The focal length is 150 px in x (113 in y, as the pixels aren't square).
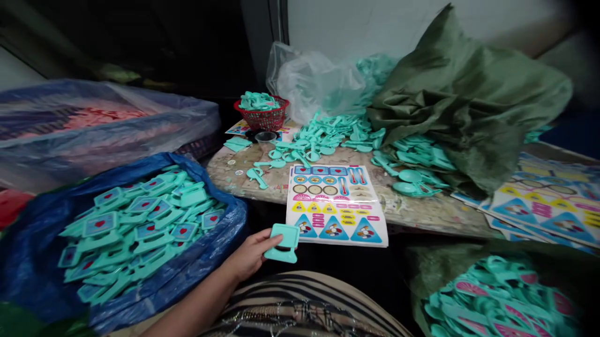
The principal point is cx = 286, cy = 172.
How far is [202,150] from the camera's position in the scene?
769 millimetres

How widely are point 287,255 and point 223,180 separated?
0.288 m

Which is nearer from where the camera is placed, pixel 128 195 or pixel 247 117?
pixel 128 195

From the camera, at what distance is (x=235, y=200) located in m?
0.328

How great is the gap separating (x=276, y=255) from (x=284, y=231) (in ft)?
0.188

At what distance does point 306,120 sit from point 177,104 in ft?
2.160

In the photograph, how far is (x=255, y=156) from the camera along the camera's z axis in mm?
489

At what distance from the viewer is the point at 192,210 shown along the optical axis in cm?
34.5

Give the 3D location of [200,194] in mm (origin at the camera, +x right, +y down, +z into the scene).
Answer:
(-219, 73, 373)

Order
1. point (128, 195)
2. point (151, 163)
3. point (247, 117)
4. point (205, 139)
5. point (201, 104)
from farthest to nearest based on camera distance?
point (205, 139)
point (201, 104)
point (247, 117)
point (151, 163)
point (128, 195)

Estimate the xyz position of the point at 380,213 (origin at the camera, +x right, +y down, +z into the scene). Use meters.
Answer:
(0.208, 0.122, 0.325)

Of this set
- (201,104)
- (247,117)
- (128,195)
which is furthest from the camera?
(201,104)

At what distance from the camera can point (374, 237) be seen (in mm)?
306

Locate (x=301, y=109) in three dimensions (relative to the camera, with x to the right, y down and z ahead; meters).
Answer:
(0.052, -0.288, 0.509)

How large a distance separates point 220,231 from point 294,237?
0.149m

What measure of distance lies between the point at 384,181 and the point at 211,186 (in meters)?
0.460

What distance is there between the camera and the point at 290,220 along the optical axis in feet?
1.085

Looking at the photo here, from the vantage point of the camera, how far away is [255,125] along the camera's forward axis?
0.532 metres

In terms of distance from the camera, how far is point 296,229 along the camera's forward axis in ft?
0.969

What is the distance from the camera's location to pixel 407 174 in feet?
1.265

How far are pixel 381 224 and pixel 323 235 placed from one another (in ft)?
0.422

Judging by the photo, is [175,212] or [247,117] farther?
[247,117]

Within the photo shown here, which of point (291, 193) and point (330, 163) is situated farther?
point (330, 163)
